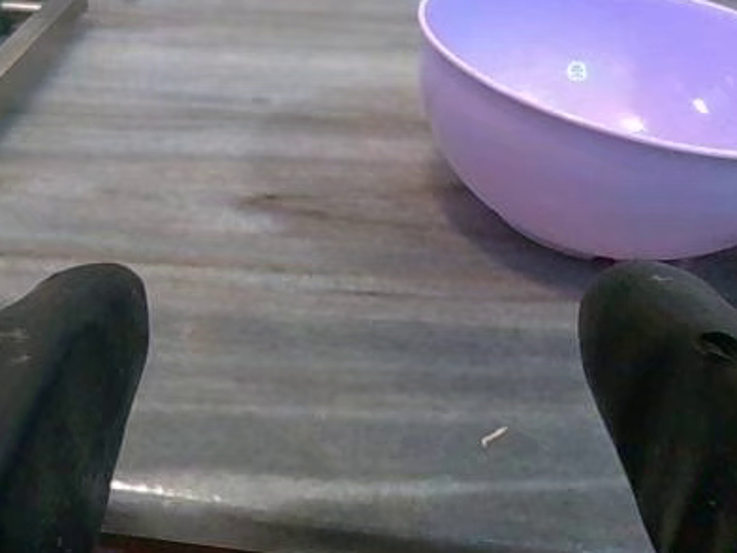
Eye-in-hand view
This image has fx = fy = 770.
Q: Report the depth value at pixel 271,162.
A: 25.6cm
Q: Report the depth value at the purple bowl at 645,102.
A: 28.1cm
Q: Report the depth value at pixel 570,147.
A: 18.8cm
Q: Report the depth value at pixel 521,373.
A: 19.3cm
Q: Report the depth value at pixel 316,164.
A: 26.0cm
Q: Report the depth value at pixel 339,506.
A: 15.8cm
